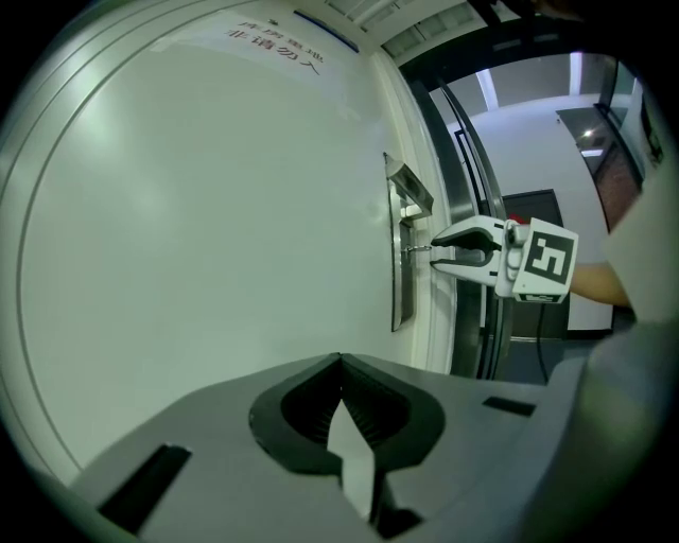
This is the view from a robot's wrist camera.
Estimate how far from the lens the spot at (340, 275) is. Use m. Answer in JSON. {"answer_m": 0.183}
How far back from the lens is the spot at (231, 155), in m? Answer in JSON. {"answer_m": 0.108}
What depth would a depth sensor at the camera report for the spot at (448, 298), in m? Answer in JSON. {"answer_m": 0.321}
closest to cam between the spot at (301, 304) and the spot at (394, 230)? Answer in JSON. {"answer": "spot at (301, 304)"}
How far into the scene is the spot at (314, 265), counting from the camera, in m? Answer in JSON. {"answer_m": 0.161}
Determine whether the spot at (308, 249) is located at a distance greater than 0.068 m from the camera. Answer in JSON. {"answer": true}
